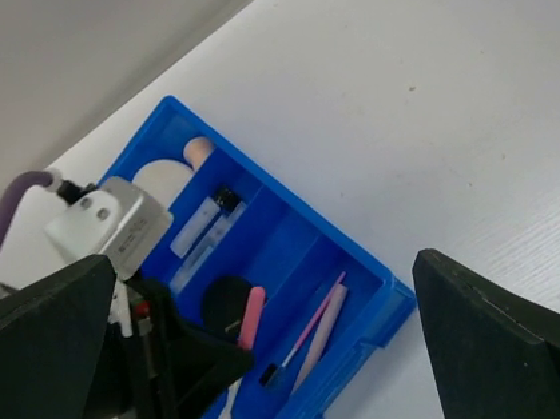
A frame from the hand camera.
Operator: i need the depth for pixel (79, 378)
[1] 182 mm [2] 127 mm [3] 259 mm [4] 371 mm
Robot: [2] 127 mm
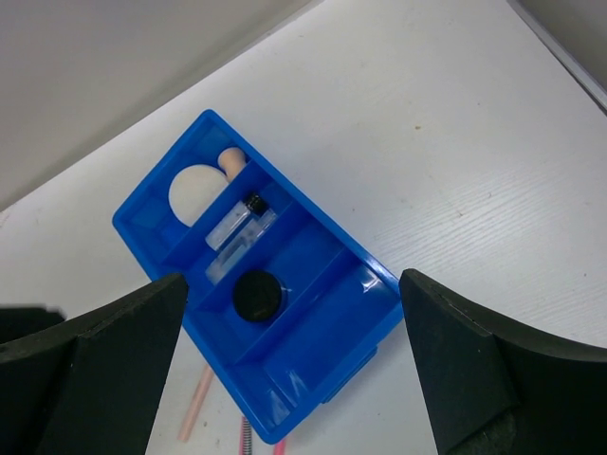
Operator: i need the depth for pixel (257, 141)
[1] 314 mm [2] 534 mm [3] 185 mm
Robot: [2] 534 mm
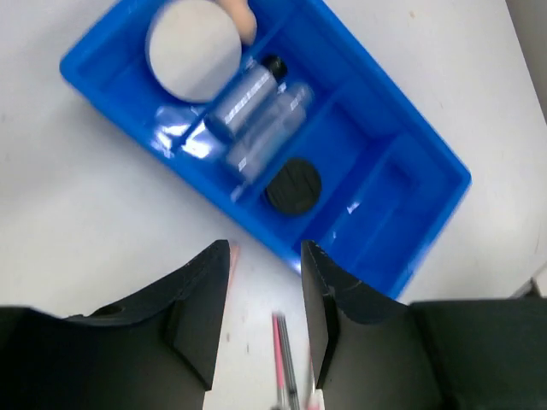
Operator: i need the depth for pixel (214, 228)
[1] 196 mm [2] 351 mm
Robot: [2] 351 mm
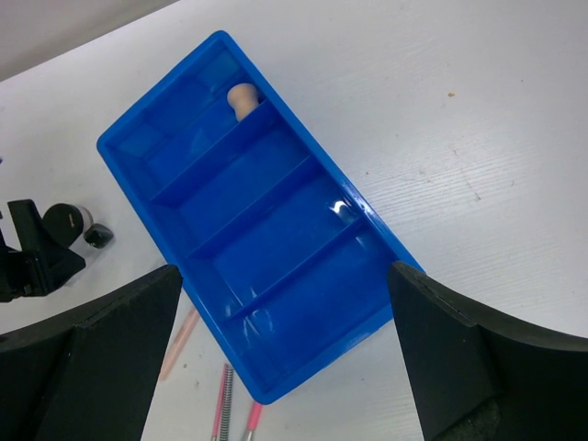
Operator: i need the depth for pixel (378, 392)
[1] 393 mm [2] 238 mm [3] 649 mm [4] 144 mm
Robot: [1] 393 mm
